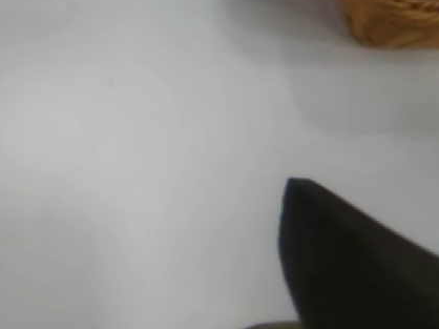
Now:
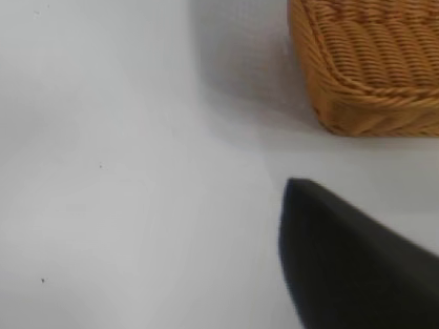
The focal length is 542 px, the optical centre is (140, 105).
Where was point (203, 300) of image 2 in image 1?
[210, 223]
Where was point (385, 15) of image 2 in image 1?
out of view
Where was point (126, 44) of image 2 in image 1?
out of view
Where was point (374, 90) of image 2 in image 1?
[421, 4]
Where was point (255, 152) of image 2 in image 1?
[275, 64]
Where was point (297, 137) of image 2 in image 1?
[323, 47]
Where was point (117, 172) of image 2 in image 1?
[122, 84]
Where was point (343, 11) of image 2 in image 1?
out of view
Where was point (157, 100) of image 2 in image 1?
[168, 1]
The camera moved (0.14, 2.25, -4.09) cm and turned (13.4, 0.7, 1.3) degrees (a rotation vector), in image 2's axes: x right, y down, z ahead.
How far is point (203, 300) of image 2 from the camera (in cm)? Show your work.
In image 1: (210, 223)
Lens distortion: small
Without the rotation = (210, 223) rotated by (-13.4, -0.7, -1.3) degrees = (213, 364)
Disparity in y = 364 − 300 = 64 px
Pixels from centre = 364 − 105 = 259 px
Depth = (focal length × move down − pixels from centre × move ahead) / disparity = (542 × 2.25 − 259 × (-4.09)) / 64 = (1219.5 − (-1059.31)) / 64 = 2278.81 / 64 = 35.6 cm
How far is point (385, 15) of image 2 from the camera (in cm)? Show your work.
In image 1: out of view, so can't triangulate
Depth ≈ 51.9 cm
